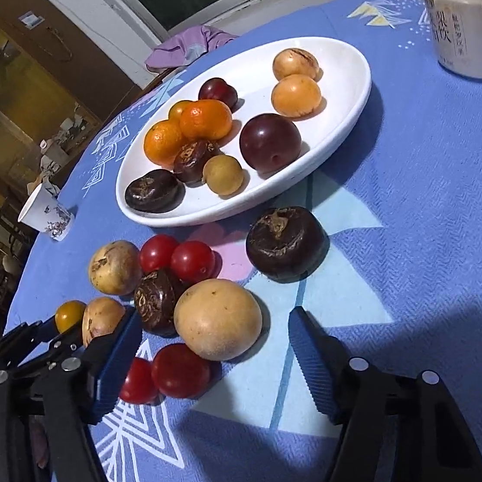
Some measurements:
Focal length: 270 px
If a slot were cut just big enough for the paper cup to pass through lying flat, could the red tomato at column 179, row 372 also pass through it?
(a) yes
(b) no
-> a
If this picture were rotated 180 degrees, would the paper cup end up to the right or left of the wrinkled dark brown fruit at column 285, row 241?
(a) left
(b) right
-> b
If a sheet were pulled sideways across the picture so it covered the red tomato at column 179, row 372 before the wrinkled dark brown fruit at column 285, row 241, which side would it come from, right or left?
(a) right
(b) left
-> b
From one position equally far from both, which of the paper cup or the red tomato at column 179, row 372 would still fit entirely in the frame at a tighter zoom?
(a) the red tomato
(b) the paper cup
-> a
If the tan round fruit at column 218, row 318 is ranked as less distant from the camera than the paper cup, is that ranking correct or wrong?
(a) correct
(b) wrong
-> a
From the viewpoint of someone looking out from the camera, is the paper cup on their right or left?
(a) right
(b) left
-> b
